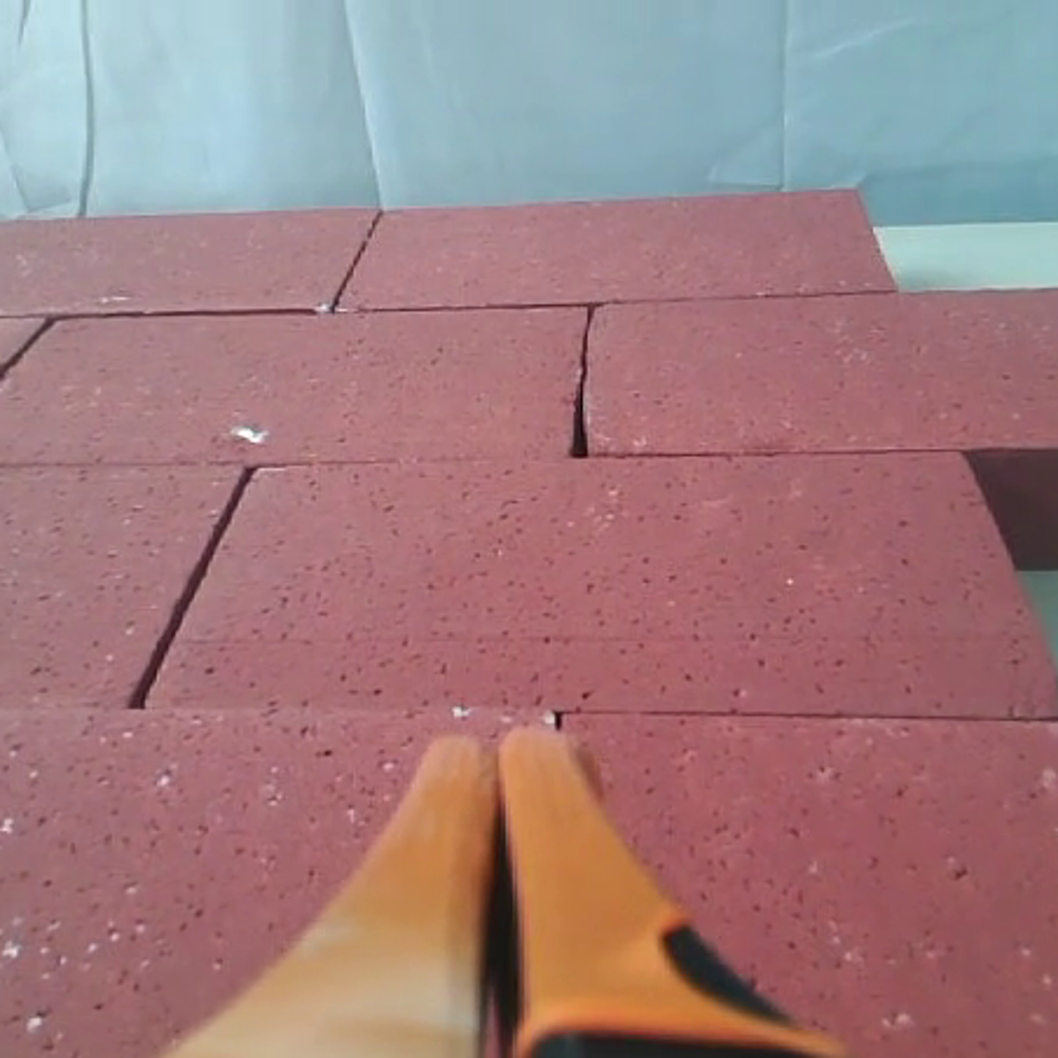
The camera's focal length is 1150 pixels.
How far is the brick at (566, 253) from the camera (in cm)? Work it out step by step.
Physical size ≈ 23.2 cm
Edge pixels: (359, 262), (874, 240)
Size in the image = sqrt((874 - 359)^2 + (262 - 240)^2) = 515 px
Depth = focal length * physical size / size in the image = 1150 * 23.2 / 515 = 51.8 cm
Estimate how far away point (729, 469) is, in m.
0.375
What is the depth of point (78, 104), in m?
0.721
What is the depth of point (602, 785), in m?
0.272
